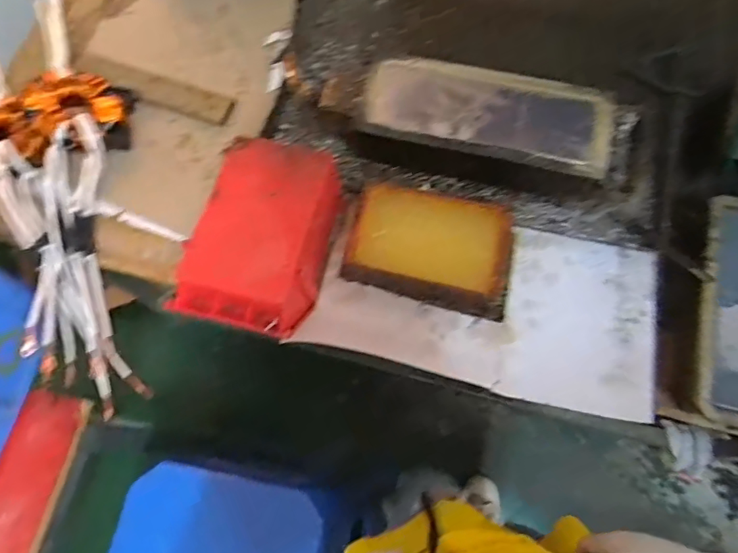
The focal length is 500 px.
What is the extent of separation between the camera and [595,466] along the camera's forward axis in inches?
53.47

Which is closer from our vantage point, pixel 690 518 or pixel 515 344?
pixel 515 344

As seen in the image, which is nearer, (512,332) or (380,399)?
(512,332)

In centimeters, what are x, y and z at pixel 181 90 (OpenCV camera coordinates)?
(-31.4, -31.3, 85.2)

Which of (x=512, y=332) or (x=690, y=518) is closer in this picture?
(x=512, y=332)

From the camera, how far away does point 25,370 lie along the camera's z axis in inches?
29.72

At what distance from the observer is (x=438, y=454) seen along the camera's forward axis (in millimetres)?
1344

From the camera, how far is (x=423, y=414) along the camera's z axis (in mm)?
1363

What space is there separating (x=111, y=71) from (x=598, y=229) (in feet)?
2.717

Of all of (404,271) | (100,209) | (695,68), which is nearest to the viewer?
(404,271)

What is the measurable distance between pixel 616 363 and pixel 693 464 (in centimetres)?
85.5

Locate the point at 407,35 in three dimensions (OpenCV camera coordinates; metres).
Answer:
(0.066, -0.411, 0.846)

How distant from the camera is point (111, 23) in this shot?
37.04 inches

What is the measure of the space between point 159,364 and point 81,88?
2.704 feet

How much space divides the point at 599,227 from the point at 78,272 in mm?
763

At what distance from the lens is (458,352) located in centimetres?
65.3

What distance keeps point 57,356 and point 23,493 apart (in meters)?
0.189

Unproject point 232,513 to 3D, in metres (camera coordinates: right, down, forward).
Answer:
(-0.195, 0.343, 0.730)

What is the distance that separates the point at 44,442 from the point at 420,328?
55.8cm

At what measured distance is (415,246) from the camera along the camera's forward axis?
26.04 inches

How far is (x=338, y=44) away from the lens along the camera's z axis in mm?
855

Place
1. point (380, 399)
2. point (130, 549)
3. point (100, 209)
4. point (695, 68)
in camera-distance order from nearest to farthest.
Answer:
point (130, 549) → point (100, 209) → point (695, 68) → point (380, 399)

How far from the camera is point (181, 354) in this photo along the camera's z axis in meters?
1.419
